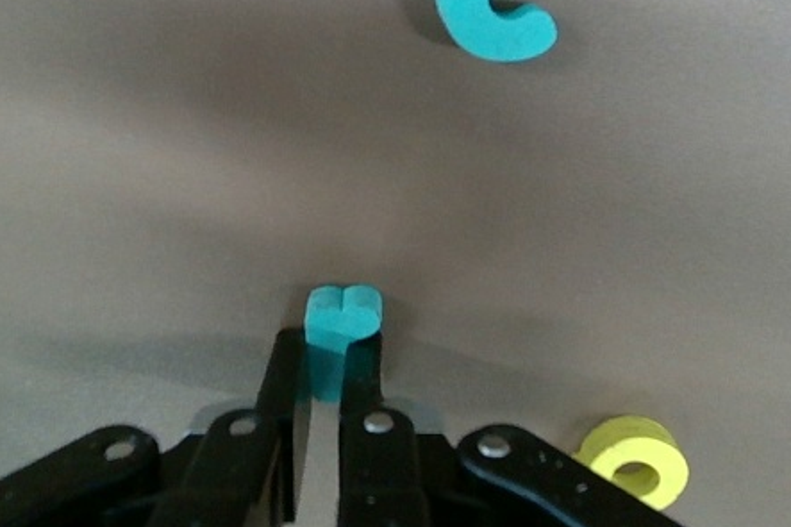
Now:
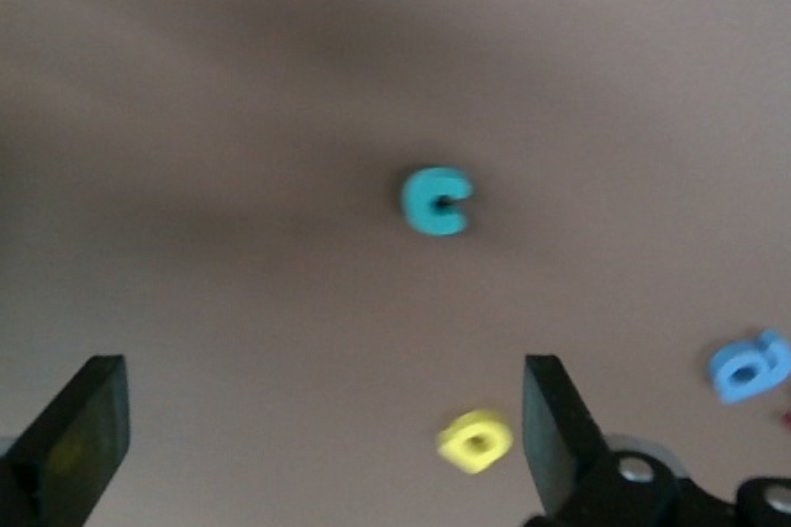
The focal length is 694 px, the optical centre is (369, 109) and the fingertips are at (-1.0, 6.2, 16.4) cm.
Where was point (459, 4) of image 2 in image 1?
out of view
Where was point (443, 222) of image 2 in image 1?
[517, 34]
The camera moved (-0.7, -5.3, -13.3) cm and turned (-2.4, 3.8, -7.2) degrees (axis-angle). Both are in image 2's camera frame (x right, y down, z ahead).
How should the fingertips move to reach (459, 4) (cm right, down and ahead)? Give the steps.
Same point in image 1: out of view, so can't triangulate
Depth by eye ~ 23.6 cm
Right of the camera = (x - centre x) * depth / focal length = (459 - 369) * 23.6 / 694 = 3.1 cm
Down from the camera = (y - centre y) * depth / focal length = (4 - 109) * 23.6 / 694 = -3.6 cm
Offset = (right, down, depth) - fingertips = (3.1, -3.6, 23.6) - (-1.0, 6.2, 16.4) = (4.1, -9.8, 7.2) cm
Would closing now pinch that exact spot? no
